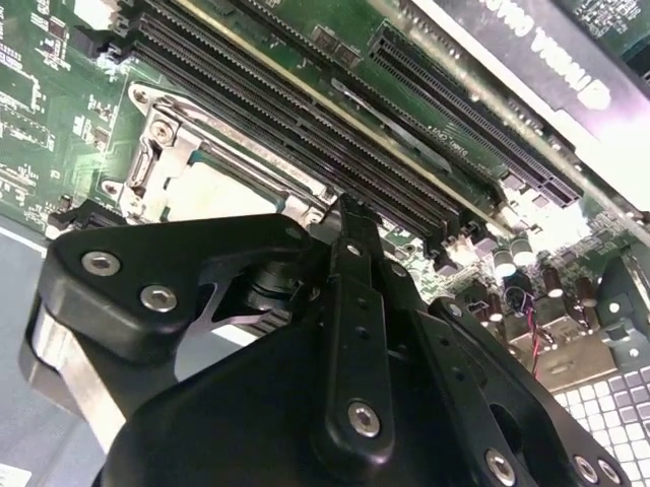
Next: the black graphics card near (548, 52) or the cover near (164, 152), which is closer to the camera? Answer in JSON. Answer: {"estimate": "black graphics card"}
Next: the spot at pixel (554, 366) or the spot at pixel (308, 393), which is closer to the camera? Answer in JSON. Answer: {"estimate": "spot at pixel (308, 393)"}
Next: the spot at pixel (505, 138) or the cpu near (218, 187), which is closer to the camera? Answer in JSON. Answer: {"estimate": "spot at pixel (505, 138)"}
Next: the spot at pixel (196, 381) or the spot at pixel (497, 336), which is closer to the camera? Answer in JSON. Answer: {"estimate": "spot at pixel (196, 381)"}
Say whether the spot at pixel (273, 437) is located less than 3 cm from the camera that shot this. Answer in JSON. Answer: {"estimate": false}
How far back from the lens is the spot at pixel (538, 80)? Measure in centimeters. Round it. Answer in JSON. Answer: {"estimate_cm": 6}
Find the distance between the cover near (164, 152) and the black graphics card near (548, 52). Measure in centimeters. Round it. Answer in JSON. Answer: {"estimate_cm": 14}
